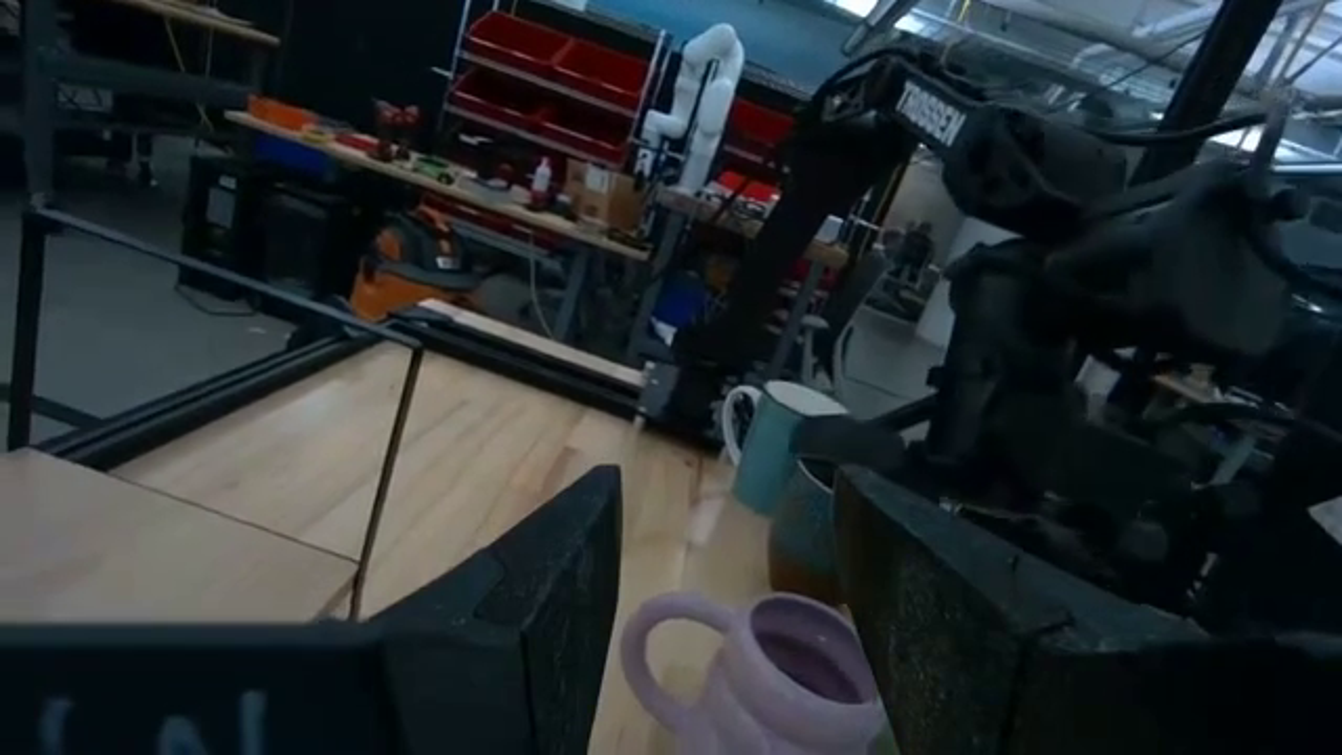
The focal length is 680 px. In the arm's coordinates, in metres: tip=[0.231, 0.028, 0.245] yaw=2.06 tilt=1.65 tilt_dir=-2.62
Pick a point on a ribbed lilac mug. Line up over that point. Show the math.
Ribbed lilac mug: pixel (789, 701)
Spot straight below the gripper: below the image
Gap right in the image ≈ 0.094 m
Gap up in the image ≈ 0.160 m
Image right, in the arm's axes = (cos(yaw), sin(yaw)) = (cos(2.06), sin(2.06)) = (-0.470, 0.883)
Image up, in the arm's axes = (-sin(yaw), cos(yaw)) = (-0.883, -0.470)
Move = gap right × image right + gap up × image up = 0.094 × (-0.470, 0.883) + 0.160 × (-0.883, -0.470) = (-0.185, 0.008) m
New position = tip + move = (0.231, 0.028) + (-0.185, 0.008) = (0.046, 0.036) m
Length of the move = √((-0.185)² + 0.008²) = 0.185 m
Lined up already (within 0.02 m)? 0.185 ≥ 0.02, so no
